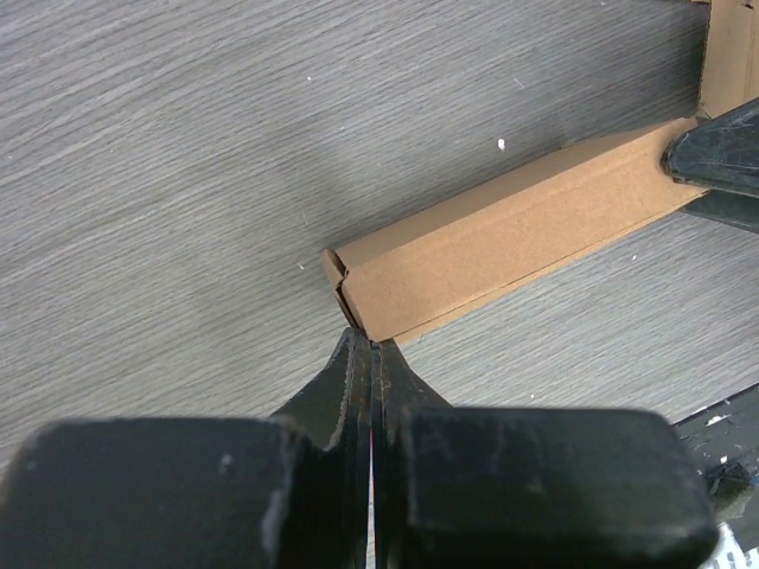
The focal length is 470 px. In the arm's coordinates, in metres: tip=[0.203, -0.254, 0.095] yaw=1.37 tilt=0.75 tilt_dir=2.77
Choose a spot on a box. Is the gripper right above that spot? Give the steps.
Box: at (422, 272)
Where the gripper would land: (345, 300)
Gap right in the picture ≈ 0.015 m
Gap up in the picture ≈ 0.023 m
Picture right, in the arm's axes = (cos(yaw), sin(yaw)) = (cos(1.37), sin(1.37)) = (0.199, 0.980)
Picture up, in the arm's axes = (-sin(yaw), cos(yaw)) = (-0.980, 0.199)
Move = gap right × picture right + gap up × picture up = 0.015 × (0.199, 0.980) + 0.023 × (-0.980, 0.199) = (-0.020, 0.019) m
Goal = tip + move = (0.203, -0.254) + (-0.020, 0.019) = (0.183, -0.235) m
Distance to move = √((-0.020)² + 0.019²) = 0.028 m
Lined up (within 0.02 m)? 0.028 ≥ 0.02, so no
